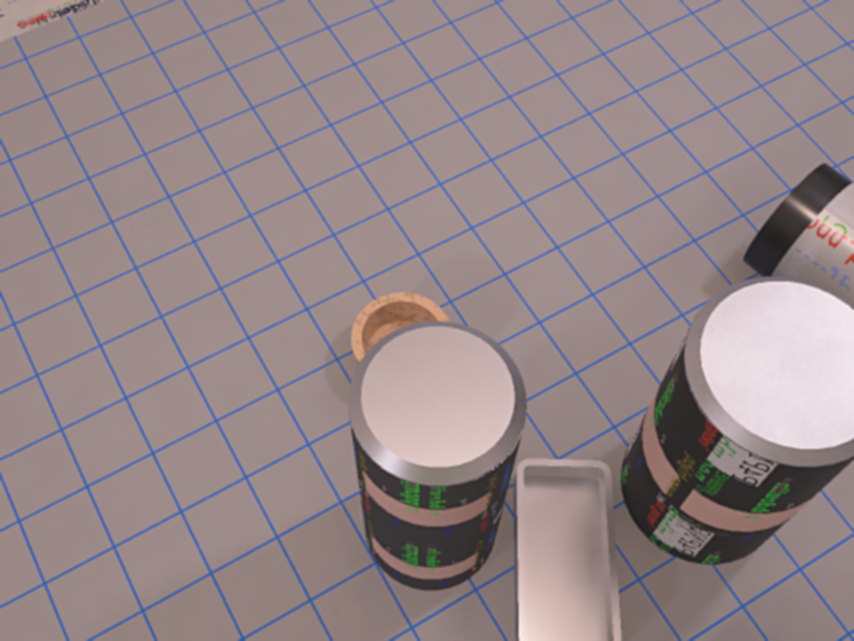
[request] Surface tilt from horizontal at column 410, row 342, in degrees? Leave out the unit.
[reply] 0
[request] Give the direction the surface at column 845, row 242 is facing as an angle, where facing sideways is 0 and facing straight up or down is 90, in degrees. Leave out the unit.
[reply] 63
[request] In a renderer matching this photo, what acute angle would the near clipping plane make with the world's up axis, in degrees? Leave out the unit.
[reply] 62
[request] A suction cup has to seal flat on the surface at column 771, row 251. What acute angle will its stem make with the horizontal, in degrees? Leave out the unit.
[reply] 16
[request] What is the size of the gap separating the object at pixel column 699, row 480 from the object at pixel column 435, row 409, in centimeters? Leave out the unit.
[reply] 5.3
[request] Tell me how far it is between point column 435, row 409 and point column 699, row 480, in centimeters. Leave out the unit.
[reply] 10.5
